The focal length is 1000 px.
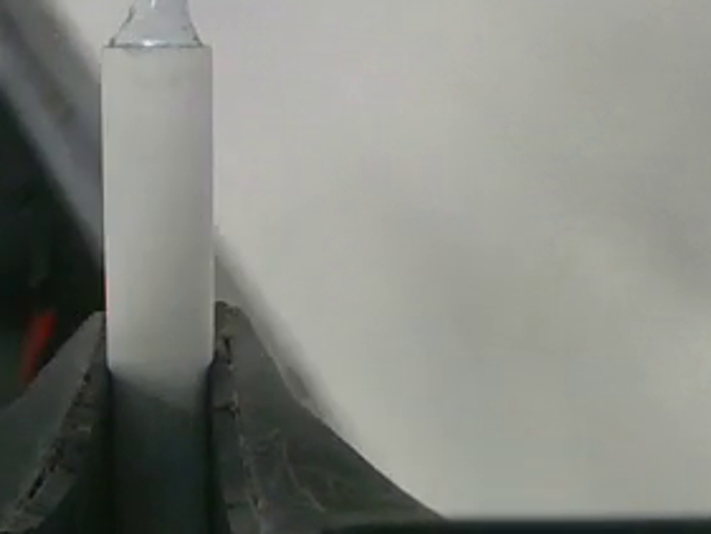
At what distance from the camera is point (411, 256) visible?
0.284 m

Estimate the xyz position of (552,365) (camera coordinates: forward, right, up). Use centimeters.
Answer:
(25.4, 4.7, -2.3)

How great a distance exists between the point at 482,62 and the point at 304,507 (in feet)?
0.674

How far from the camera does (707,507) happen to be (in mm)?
228

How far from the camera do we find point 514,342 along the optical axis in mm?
261

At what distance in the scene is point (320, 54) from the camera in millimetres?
308

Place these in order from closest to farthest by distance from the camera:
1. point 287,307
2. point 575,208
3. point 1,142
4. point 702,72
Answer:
point 702,72 → point 575,208 → point 287,307 → point 1,142

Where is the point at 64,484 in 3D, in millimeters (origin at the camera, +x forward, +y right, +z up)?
(81, -24, -18)

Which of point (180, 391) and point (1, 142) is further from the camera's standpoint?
point (1, 142)

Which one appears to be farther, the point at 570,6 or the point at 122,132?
the point at 570,6

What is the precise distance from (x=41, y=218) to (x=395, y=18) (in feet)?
0.660

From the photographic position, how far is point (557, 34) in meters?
0.251

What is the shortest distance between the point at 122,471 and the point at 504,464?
163mm

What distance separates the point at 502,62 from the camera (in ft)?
0.861

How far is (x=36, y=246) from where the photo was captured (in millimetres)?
410

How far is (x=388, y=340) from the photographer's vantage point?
290mm

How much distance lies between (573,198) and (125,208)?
0.524 ft

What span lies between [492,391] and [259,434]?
17.7cm

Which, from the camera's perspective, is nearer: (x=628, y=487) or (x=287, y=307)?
(x=628, y=487)

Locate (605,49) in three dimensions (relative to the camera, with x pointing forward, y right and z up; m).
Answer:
(0.243, 0.058, 0.051)

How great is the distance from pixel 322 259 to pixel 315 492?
22.8 centimetres

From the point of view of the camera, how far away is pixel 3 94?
46.2 centimetres

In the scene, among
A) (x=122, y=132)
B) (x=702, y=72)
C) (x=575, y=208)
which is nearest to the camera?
(x=122, y=132)
